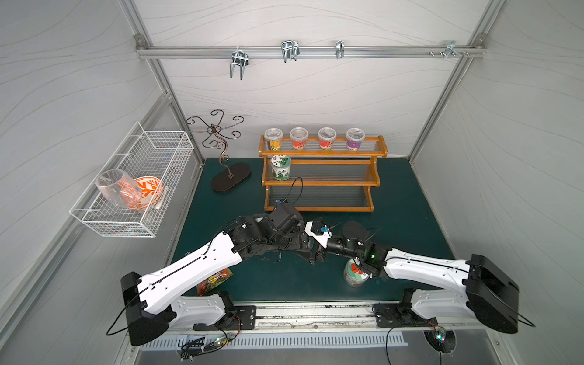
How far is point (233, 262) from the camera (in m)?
0.450
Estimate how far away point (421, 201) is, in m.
1.084
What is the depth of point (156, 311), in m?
0.402
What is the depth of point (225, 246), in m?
0.449
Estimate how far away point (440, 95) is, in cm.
98.9
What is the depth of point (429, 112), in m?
1.068
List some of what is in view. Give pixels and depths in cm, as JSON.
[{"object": "small clear container", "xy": [355, 136], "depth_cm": 84.2}, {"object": "jar with green tree lid", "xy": [281, 164], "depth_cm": 89.4}, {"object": "small clear container", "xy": [327, 136], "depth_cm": 83.9}, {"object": "small clear yellow seed container", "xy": [273, 136], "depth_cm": 82.8}, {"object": "small clear red seed container", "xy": [299, 136], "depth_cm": 83.7}, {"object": "metal bracket hook", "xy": [450, 47], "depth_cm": 78.9}]
